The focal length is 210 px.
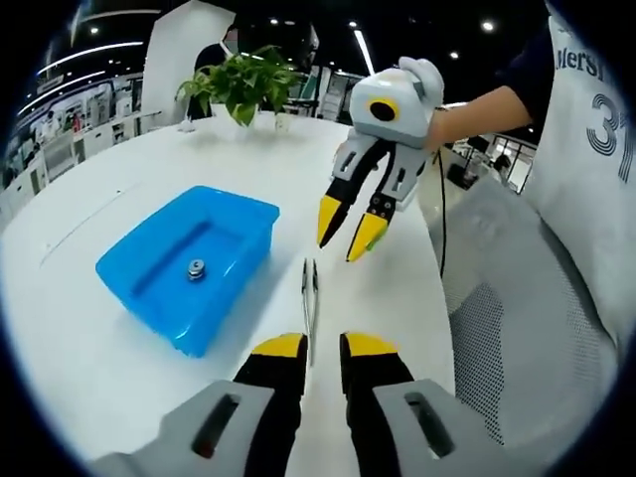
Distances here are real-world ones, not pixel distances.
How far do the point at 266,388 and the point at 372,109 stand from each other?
20.2 cm

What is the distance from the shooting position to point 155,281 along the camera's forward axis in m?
0.162

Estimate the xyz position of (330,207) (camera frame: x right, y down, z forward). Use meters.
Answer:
(0.011, -0.032, 0.199)

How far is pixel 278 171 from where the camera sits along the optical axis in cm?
44.0

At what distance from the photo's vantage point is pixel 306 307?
0.621 feet

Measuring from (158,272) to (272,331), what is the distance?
0.451 ft

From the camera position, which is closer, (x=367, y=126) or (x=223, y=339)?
(x=223, y=339)

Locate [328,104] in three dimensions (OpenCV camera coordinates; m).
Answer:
(0.257, -3.728, 4.880)

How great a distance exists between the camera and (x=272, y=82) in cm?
48.6

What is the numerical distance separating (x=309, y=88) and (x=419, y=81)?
1.774 metres

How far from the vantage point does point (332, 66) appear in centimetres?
414.0

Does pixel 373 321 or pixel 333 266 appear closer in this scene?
pixel 373 321

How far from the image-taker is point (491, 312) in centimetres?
19.8

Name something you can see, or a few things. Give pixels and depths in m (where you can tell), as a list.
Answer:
- blue container [235,288]: 0.166 m
- metal tweezers [305,292]: 0.202 m
- mesh chair [497,328]
- potted plant [242,83]: 0.450 m

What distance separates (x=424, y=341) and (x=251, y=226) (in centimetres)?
23.0

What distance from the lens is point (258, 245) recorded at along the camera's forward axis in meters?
0.197

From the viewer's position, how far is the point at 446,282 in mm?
285

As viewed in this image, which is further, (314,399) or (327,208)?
(327,208)
